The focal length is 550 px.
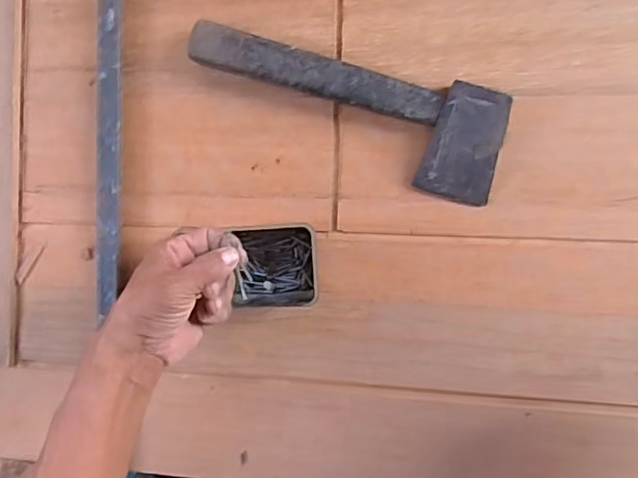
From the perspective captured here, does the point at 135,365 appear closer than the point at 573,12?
Yes

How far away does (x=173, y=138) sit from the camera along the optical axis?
1.940 feet

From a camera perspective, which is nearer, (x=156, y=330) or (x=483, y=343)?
(x=156, y=330)

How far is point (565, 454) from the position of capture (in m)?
0.570

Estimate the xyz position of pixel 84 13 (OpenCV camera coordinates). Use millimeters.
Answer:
(-264, -253, 593)

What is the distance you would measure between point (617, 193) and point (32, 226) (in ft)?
2.027

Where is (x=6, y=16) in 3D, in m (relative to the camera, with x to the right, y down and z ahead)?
(-0.358, -0.254, 0.596)

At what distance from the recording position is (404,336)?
575 mm

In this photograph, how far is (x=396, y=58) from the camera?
0.561 metres

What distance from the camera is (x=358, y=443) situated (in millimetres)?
580

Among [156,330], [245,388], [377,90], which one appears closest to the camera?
[156,330]

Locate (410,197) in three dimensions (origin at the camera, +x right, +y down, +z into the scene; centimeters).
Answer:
(9.0, -4.4, 56.8)

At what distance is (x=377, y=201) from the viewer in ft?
1.879

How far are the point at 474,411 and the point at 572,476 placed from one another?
114mm

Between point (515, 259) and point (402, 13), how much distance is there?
0.889ft

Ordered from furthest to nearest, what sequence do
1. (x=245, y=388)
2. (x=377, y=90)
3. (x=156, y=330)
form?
1. (x=245, y=388)
2. (x=377, y=90)
3. (x=156, y=330)

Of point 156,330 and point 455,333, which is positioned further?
point 455,333

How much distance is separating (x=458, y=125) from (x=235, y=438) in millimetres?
393

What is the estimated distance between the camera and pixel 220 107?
585 millimetres

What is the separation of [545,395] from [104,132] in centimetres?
52.1

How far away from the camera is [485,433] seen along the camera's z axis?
22.46 inches

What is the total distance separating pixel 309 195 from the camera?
580 mm

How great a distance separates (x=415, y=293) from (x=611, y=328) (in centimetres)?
18.7
